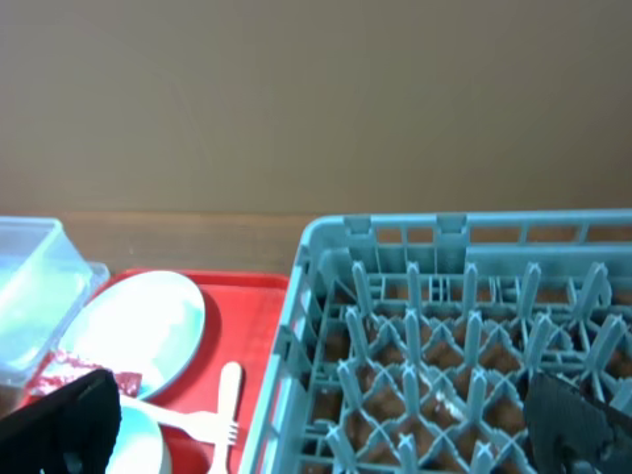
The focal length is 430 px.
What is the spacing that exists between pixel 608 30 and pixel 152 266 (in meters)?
0.59

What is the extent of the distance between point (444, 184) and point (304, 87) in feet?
0.67

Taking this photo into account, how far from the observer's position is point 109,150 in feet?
2.04

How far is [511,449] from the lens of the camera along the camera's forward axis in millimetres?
340

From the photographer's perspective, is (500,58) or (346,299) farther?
(346,299)

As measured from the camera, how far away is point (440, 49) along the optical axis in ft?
1.36

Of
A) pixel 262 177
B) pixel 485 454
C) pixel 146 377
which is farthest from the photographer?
pixel 262 177

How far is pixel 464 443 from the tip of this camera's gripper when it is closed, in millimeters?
323

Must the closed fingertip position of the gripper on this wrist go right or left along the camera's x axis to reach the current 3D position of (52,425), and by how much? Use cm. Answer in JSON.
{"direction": "left", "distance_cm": 4.6}

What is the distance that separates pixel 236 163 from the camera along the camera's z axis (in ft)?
1.91

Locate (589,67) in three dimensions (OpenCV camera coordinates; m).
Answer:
(0.257, -0.159, 0.393)

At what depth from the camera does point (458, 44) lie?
40.6cm

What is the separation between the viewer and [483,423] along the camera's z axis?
36.0cm

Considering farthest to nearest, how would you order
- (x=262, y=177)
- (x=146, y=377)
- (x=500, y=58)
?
(x=262, y=177) → (x=146, y=377) → (x=500, y=58)

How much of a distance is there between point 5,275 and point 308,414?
0.55m

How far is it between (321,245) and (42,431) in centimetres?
39.9

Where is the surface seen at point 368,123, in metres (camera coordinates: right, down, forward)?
(0.060, -0.131, 0.490)

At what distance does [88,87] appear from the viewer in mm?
550

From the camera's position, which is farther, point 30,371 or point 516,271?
point 30,371

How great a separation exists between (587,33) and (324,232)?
30.6 centimetres

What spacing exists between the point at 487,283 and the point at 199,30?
414 mm

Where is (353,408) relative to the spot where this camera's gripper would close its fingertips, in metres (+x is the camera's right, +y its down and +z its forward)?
(0.034, 0.124, 0.298)

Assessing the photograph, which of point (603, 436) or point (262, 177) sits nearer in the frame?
point (603, 436)

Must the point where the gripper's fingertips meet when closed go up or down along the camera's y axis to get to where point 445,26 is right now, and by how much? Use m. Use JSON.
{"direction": "up", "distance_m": 0.233}

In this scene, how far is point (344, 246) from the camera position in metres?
0.47

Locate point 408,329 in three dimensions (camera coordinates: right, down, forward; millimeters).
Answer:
(83, 83, 380)

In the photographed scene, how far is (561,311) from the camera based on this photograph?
0.42 meters
